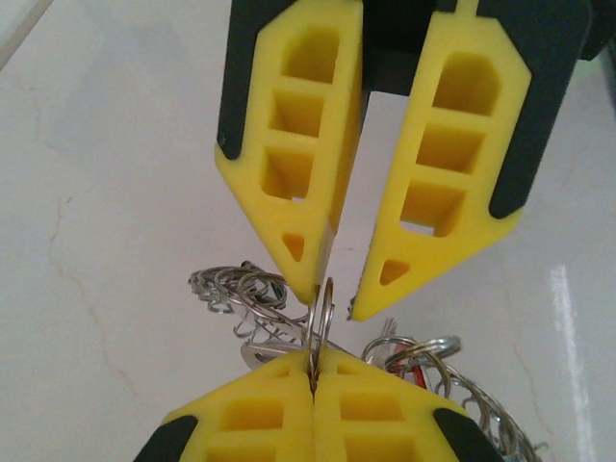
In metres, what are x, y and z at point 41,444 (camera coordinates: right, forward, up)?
(-0.186, 0.261, -0.149)

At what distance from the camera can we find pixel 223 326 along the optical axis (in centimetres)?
27.5

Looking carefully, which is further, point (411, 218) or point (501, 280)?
point (501, 280)

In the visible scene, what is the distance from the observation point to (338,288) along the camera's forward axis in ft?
0.886

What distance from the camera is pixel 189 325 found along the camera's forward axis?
0.921 ft

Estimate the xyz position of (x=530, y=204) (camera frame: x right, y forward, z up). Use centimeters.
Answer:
(16.1, 27.1, 1.9)

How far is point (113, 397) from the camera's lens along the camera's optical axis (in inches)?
10.49

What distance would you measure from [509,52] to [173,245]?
29.6 cm

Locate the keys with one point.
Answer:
(416, 354)

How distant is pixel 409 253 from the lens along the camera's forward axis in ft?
0.248

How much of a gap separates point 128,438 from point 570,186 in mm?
356

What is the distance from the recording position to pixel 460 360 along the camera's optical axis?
23.3cm

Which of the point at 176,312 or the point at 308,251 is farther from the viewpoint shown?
the point at 176,312

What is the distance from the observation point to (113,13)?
53.4 centimetres

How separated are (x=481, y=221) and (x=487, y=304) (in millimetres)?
198

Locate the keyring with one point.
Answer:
(325,308)

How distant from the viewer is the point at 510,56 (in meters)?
0.068
